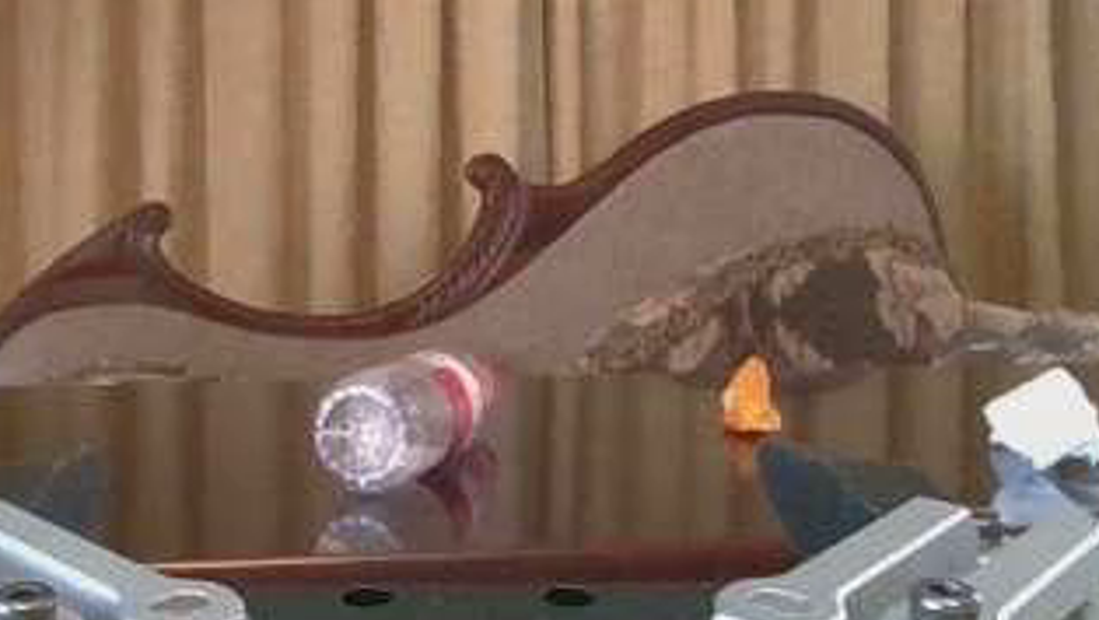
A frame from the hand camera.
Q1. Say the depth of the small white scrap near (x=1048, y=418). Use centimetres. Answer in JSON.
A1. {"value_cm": 78.4}

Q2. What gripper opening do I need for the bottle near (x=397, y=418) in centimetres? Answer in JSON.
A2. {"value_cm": 6.1}

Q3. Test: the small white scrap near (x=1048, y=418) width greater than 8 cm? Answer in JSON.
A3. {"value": false}

